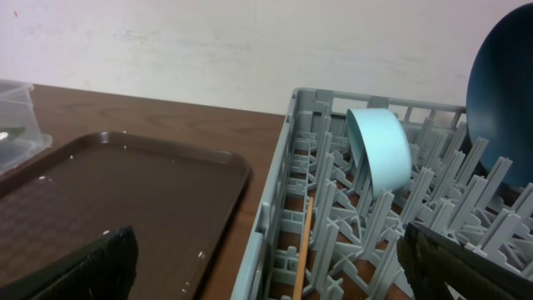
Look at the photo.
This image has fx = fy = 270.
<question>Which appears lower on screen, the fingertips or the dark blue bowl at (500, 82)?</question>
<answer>The fingertips.</answer>
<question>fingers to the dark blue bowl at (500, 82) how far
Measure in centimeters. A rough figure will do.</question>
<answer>45 centimeters.</answer>
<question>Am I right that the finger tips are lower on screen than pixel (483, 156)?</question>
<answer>Yes.</answer>
